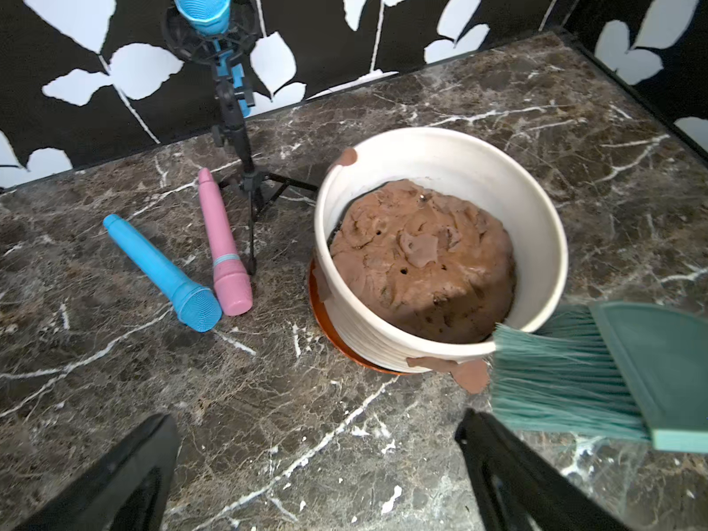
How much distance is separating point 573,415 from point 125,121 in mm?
647

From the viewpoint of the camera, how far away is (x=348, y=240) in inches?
12.24

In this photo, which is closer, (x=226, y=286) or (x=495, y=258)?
(x=495, y=258)

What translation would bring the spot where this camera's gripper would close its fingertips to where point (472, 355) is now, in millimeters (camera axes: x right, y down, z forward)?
(91, 10, 123)

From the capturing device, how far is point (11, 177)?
44.0cm

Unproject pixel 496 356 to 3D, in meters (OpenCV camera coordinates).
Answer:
(0.087, 0.053, 0.201)

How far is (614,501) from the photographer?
34.2 cm

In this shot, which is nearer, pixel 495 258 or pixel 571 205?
pixel 495 258

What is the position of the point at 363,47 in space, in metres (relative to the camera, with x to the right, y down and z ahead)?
(0.014, -0.376, 0.544)

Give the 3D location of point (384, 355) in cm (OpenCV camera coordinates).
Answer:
(2.4, 7.1, 26.0)

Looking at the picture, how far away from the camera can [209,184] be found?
16.71 inches

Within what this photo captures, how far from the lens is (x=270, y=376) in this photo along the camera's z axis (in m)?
0.36

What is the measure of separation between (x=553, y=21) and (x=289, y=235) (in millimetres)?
738

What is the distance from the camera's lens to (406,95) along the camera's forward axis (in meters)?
0.57

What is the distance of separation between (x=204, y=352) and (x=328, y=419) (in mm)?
174

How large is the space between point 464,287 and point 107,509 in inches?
11.16

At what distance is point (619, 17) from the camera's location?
0.65 metres

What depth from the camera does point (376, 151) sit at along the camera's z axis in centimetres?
29.6

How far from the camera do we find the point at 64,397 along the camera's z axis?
1.074 ft

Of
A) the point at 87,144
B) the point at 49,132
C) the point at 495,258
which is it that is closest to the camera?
the point at 495,258

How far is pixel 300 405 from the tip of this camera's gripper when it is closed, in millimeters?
279

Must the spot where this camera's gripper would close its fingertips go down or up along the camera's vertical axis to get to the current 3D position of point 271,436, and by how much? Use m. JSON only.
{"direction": "down", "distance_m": 0.134}

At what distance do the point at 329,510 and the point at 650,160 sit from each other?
0.67 meters

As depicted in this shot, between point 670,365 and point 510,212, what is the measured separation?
0.18 metres

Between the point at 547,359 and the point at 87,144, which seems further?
the point at 87,144

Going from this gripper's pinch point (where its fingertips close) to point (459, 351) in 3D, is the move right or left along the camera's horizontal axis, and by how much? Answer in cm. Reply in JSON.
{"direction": "right", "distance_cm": 8.2}

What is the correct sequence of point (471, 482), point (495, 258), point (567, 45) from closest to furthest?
point (471, 482) → point (495, 258) → point (567, 45)
